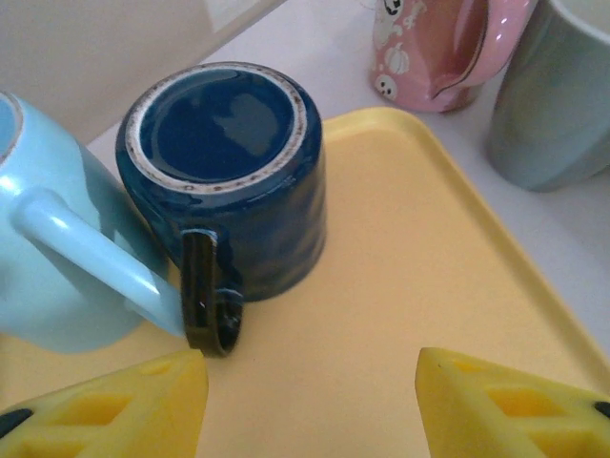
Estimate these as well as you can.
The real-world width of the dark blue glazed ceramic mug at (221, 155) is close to 7.3 cm.
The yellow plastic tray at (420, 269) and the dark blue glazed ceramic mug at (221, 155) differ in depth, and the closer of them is the dark blue glazed ceramic mug.
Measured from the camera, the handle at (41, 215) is 11.9 cm away.
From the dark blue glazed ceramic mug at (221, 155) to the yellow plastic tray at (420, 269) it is 12.4 cm.
